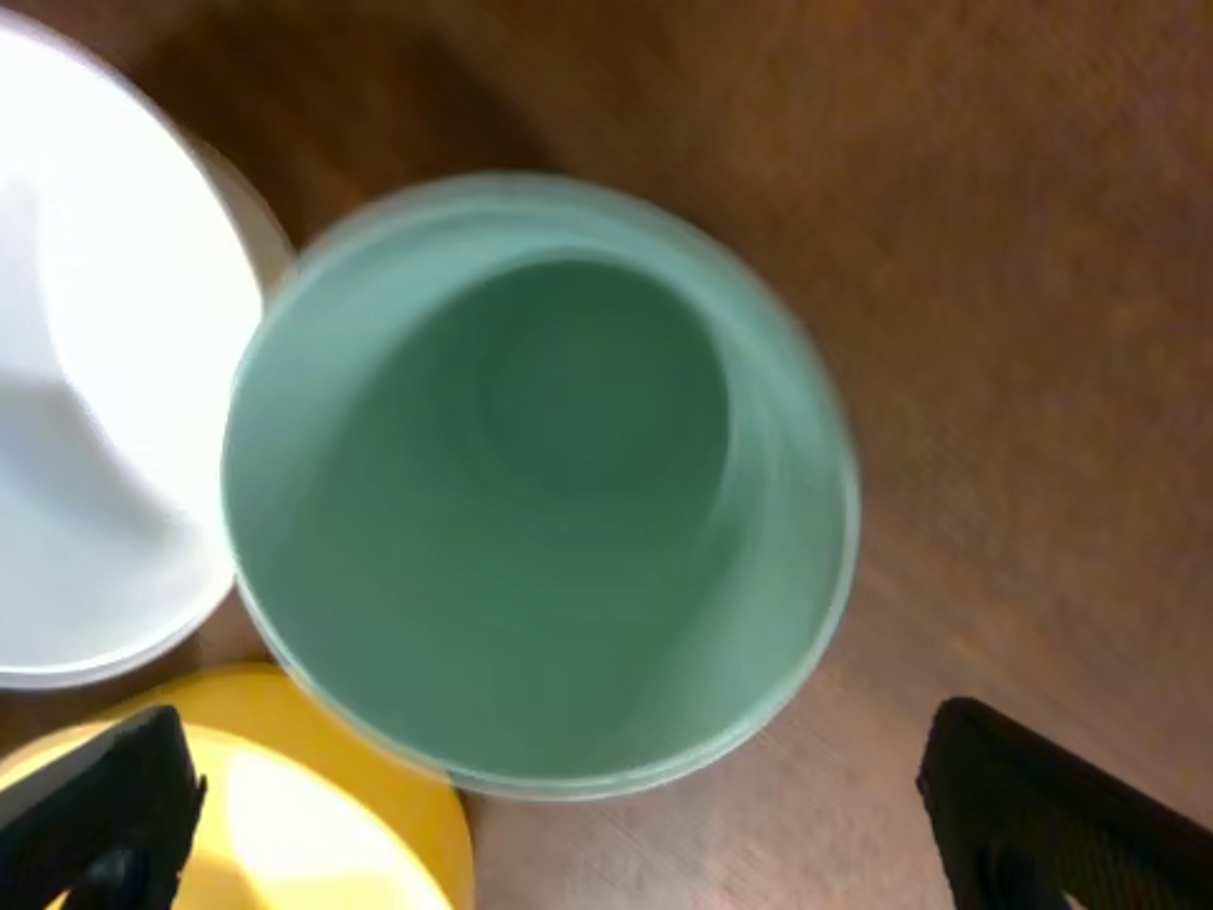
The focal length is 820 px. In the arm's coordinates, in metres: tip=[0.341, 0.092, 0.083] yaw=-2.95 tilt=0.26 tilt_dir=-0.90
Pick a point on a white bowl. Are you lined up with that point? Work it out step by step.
White bowl: pixel (13, 302)
Where the gripper would land: (595, 604)
Gap right in the image ≈ -0.142 m
Gap up in the image ≈ 0.046 m
Image right, in the arm's axes = (cos(yaw), sin(yaw)) = (cos(-2.95), sin(-2.95)) = (-0.982, -0.190)
Image up, in the arm's axes = (-sin(yaw), cos(yaw)) = (0.190, -0.982)
Move = gap right × image right + gap up × image up = -0.142 × (-0.982, -0.190) + 0.046 × (0.190, -0.982) = (0.148, -0.018) m
Target = tip + move = (0.341, 0.092) + (0.148, -0.018) = (0.489, 0.074) m
Distance to move = √(0.148² + (-0.018)²) = 0.149 m
Lined up (within 0.02 m)? 0.149 ≥ 0.02, so no
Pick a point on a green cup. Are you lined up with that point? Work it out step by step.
Green cup: pixel (542, 471)
Where the gripper would land: (595, 604)
Gap right in the image ≈ -0.016 m
Gap up in the image ≈ 0.010 m
Image right, in the arm's axes = (cos(yaw), sin(yaw)) = (cos(-2.95), sin(-2.95)) = (-0.982, -0.190)
Image up, in the arm's axes = (-sin(yaw), cos(yaw)) = (0.190, -0.982)
Move = gap right × image right + gap up × image up = -0.016 × (-0.982, -0.190) + 0.010 × (0.190, -0.982) = (0.018, -0.007) m
Target = tip + move = (0.341, 0.092) + (0.018, -0.007) = (0.359, 0.085) m
Distance to move = √(0.018² + (-0.007)²) = 0.019 m
Lined up (within 0.02 m)? 0.019 < 0.02, so yes
